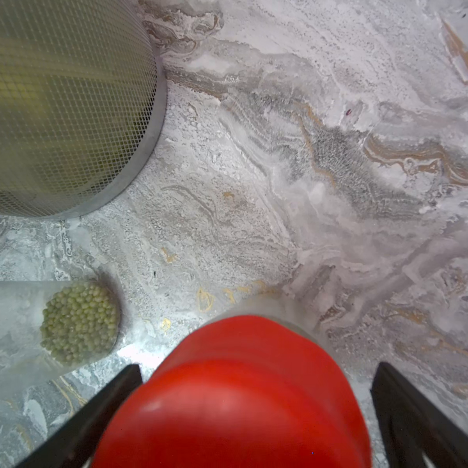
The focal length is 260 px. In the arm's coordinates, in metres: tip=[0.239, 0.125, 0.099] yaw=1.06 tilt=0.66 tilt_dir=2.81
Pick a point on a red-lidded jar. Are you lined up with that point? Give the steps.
Red-lidded jar: at (243, 385)
Going straight down, the gripper lands at: (272, 333)
Gap right in the picture ≈ 0.003 m
Gap up in the picture ≈ 0.013 m, after correcting for the viewing angle (in raw pixels, the point is below the landing spot)
Picture right, in the arm's axes = (cos(yaw), sin(yaw)) = (cos(1.06), sin(1.06)) = (0.489, 0.872)
Picture up, in the arm's axes = (-sin(yaw), cos(yaw)) = (-0.872, 0.489)
Move = gap right × picture right + gap up × picture up = 0.003 × (0.489, 0.872) + 0.013 × (-0.872, 0.489) = (-0.010, 0.009) m
Goal = tip + move = (0.239, 0.125) + (-0.010, 0.009) = (0.229, 0.134) m
Length of the move = √((-0.010)² + 0.009²) = 0.013 m
Lined up (within 0.02 m)? 0.013 < 0.02, so yes
